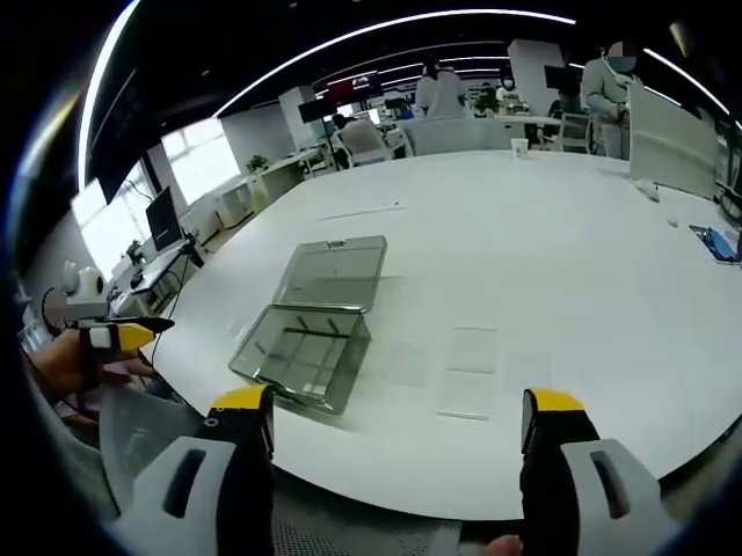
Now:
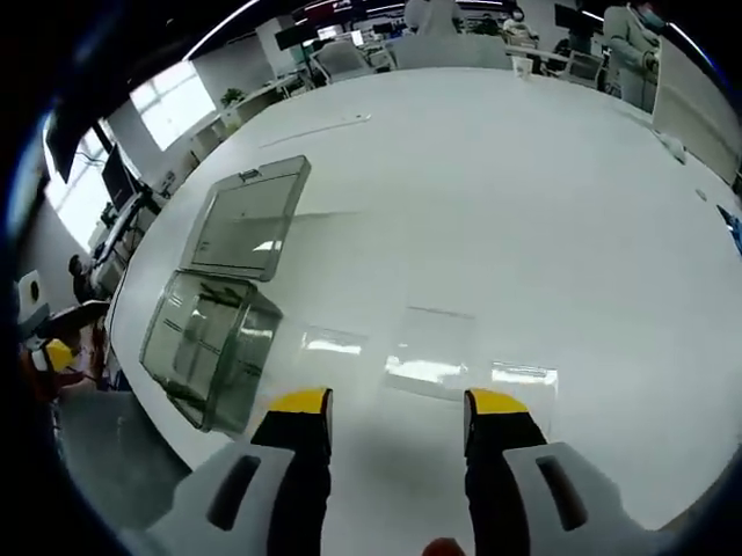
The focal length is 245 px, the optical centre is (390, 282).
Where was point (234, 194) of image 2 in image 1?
[322, 256]
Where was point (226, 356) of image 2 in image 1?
[345, 353]
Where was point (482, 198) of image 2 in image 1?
[494, 264]
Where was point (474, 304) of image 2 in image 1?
[494, 323]
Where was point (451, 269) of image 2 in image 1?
[479, 306]
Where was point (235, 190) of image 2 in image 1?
[322, 253]
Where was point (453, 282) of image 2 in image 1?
[481, 313]
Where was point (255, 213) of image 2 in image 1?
[347, 271]
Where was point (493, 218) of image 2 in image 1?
[502, 276]
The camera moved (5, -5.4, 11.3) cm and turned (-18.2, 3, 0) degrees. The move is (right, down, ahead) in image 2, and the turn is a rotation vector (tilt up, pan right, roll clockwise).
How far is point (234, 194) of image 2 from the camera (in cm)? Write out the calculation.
Same point in image 1: (322, 256)
Lens distortion: too large to triangulate
Estimated depth ≈ 21.8 cm
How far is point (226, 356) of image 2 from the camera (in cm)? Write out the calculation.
Same point in image 1: (345, 353)
Lens distortion: too large to triangulate
Estimated depth ≈ 12.9 cm
